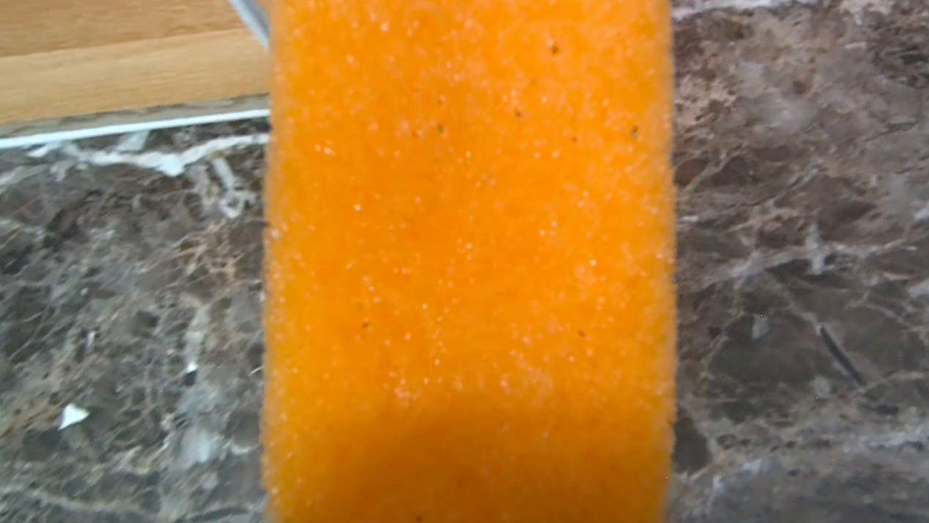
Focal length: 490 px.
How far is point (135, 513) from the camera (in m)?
0.141
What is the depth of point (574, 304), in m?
0.079
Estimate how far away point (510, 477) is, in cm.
7.7
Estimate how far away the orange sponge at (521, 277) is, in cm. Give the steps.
Physical span ≈ 6.8 cm
Opposite edges: (266, 273), (673, 280)
Span in the image = √((673 - 266)² + (280 - 273)²) = 407 px
Distance = focal length · physical span / span in the image = 490 · 6.8 / 407 = 8.2 cm
